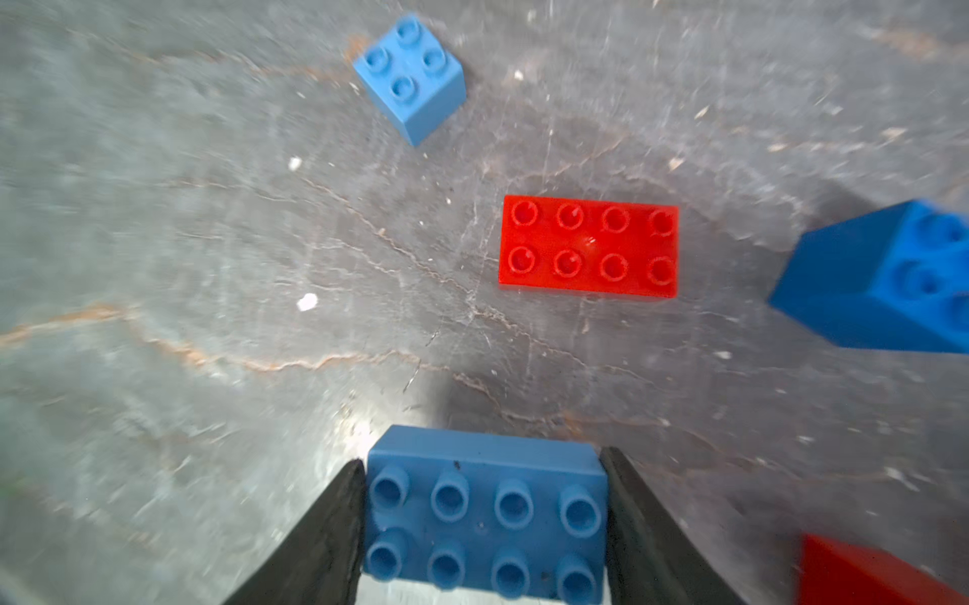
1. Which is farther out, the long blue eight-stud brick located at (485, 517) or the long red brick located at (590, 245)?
That's the long red brick.
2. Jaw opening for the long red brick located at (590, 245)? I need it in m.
Close to 0.032 m.
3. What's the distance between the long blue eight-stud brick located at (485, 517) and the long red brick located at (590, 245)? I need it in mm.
Roughly 89 mm in a straight line.
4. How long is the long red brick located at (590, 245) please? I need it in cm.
It's 6.5 cm long.
